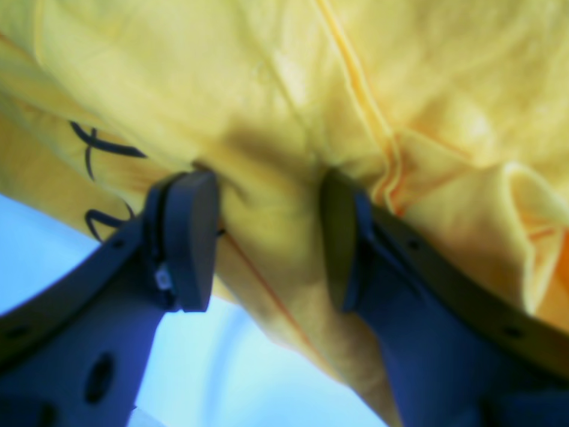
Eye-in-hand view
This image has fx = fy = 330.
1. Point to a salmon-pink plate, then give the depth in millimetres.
not found
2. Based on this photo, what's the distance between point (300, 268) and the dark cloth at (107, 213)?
can't see any dark cloth
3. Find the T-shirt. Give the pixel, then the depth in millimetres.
(423, 86), 107 millimetres
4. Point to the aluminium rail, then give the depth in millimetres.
not visible
